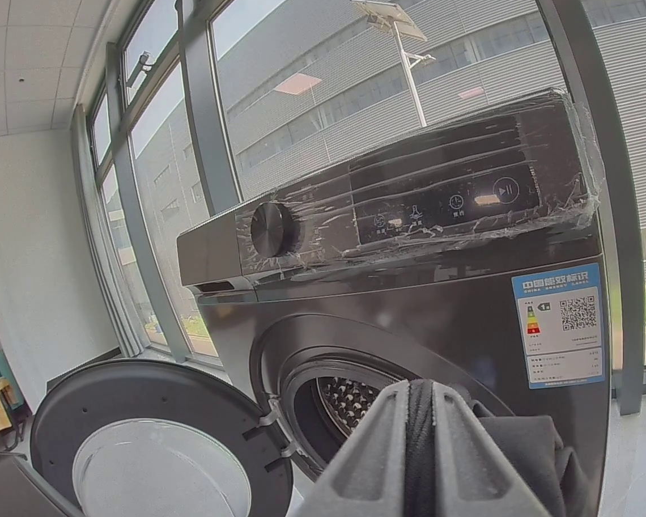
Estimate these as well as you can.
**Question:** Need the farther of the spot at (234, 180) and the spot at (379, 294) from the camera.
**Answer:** The spot at (234, 180)

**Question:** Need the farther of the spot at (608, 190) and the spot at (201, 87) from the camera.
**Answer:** The spot at (201, 87)

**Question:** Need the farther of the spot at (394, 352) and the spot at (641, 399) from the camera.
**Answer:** The spot at (641, 399)

